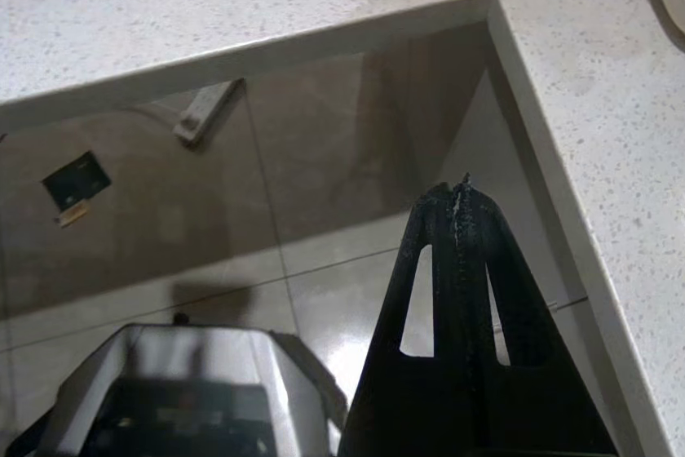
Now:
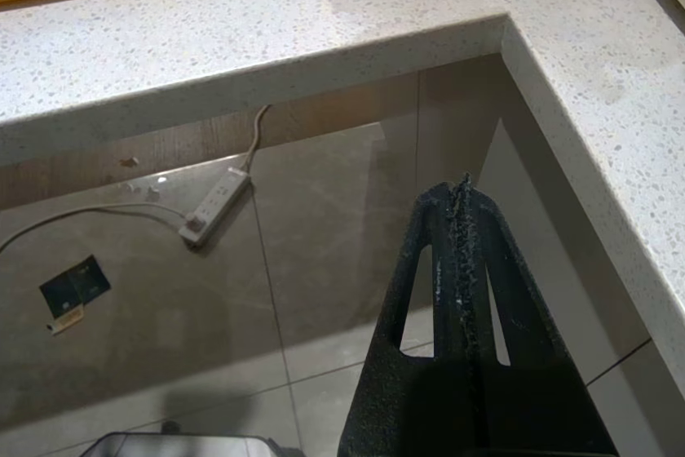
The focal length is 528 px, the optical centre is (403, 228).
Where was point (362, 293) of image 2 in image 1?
[353, 194]
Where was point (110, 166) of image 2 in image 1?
hidden
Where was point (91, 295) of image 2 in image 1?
[93, 190]
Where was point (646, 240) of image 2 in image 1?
[592, 229]
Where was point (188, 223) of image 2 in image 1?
[183, 121]
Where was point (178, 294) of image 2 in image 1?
[178, 191]
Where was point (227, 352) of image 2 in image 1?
[227, 247]
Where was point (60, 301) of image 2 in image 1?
[64, 195]
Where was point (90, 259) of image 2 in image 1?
[89, 154]
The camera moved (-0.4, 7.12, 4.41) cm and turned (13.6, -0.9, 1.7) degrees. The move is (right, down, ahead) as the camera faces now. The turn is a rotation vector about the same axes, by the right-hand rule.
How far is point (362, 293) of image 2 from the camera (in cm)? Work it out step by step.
Same point in image 1: (353, 194)
Lens distortion: small
Corrected for the turn = (353, 194) rotated by (-13.6, 0.9, -1.7) degrees = (362, 322)
Shift in y = 322 - 293 = 29 px
Pixels from centre = 322 - 228 = 94 px
Depth = (focal length × move down - pixels from centre × move ahead) / shift = (528 × 7.12 - 94 × 4.41) / 29 = (3759.36 - 414.54) / 29 = 3344.82 / 29 = 115.3 cm
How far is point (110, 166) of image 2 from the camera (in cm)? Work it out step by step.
Same point in image 1: hidden, so can't triangulate
Depth by eye ≈ 131.8 cm
